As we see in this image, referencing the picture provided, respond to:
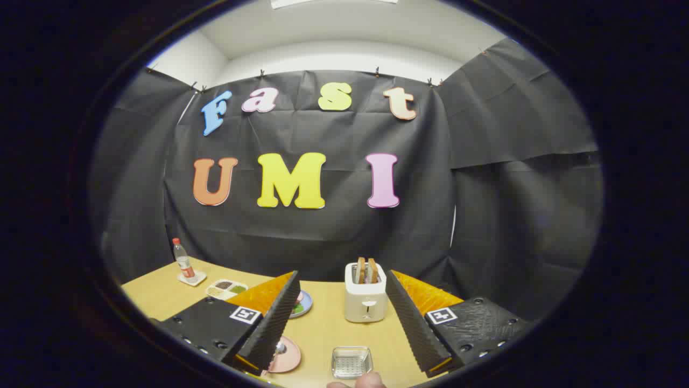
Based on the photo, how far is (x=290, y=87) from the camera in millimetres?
823

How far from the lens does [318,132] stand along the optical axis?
2.782 feet

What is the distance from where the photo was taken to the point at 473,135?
692 mm

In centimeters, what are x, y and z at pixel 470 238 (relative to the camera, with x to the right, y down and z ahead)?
(60.7, 23.7, 68.8)

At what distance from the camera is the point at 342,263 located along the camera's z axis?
799 millimetres

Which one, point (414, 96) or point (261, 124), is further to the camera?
point (414, 96)

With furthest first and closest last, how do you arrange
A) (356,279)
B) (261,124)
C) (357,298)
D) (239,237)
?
(261,124) > (239,237) > (356,279) > (357,298)

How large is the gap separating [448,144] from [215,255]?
5.019 ft

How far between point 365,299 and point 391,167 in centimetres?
71.4

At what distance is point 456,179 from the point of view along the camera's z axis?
84.0cm

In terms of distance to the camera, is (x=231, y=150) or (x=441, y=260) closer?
(x=231, y=150)

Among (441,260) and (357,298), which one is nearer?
(357,298)

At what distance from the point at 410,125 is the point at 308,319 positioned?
116.1 centimetres

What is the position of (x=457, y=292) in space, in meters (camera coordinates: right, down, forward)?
(0.592, 0.593, 0.663)

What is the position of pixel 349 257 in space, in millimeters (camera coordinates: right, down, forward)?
(1, 338, 807)

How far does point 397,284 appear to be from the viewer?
0.11 meters

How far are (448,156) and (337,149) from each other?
0.63 m

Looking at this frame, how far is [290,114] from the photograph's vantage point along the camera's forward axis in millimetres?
828

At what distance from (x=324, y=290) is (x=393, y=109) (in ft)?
3.76

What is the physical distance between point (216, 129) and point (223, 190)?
461 millimetres

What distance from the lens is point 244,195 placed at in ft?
2.49

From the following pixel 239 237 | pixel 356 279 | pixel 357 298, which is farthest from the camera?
pixel 239 237

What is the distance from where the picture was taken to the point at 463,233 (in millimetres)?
744
